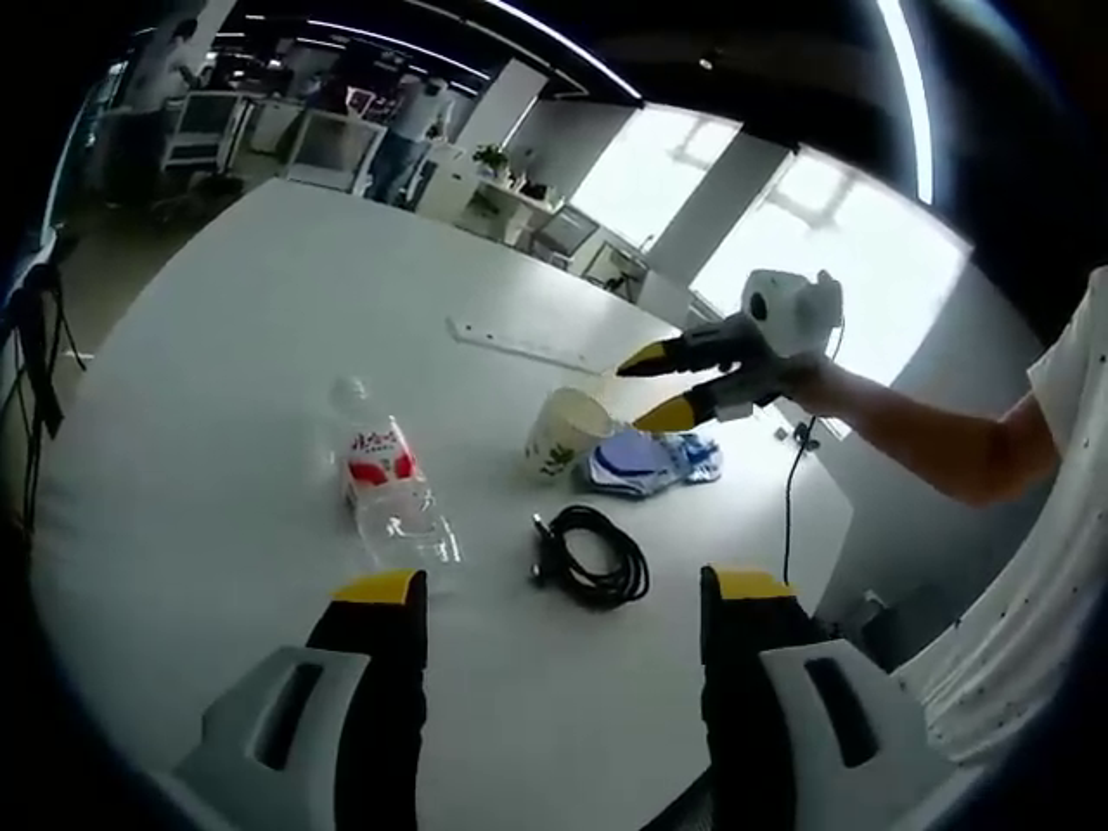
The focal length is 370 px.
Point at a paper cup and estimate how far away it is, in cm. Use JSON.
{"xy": [570, 433], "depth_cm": 32.4}
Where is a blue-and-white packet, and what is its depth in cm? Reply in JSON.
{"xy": [650, 459], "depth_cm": 49.7}
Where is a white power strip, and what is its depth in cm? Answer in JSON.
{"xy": [520, 345], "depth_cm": 56.5}
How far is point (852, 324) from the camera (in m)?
1.831
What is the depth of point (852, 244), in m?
1.799
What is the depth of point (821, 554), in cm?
66.2
